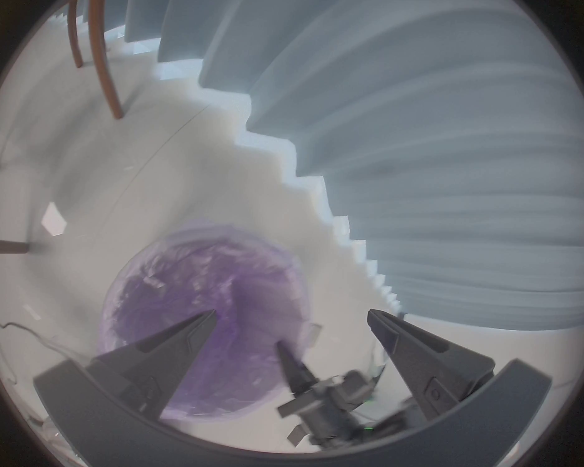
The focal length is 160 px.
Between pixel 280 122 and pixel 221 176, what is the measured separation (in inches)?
8.78

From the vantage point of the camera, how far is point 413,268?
2.382 ft

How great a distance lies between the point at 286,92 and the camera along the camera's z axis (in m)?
0.27

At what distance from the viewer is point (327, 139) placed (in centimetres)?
42.1

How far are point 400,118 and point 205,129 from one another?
0.49 m

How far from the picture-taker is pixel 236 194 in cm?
44.5

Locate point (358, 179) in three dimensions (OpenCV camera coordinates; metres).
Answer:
(0.225, -0.181, 0.509)

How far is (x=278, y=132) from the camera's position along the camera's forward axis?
0.45m

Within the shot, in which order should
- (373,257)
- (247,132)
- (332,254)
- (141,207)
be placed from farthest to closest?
(373,257)
(332,254)
(247,132)
(141,207)

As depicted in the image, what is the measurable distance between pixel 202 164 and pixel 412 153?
567mm

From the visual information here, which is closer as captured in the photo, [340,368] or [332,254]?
[332,254]

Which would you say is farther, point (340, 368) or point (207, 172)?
point (340, 368)

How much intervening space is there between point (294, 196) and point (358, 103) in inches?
13.96

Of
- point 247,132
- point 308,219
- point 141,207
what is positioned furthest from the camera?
point 308,219

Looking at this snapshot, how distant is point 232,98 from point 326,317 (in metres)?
0.95

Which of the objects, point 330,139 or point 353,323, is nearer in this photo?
point 330,139

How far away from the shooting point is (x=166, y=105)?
0.962 ft

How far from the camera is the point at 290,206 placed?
56.6 centimetres

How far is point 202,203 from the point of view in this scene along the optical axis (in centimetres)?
38.7

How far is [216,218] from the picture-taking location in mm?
412

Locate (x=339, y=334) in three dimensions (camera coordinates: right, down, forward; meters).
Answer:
(0.265, 0.562, 0.794)

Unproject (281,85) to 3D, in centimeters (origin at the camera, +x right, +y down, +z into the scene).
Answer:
(-2.1, -32.1, 27.4)

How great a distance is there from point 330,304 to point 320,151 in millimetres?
653
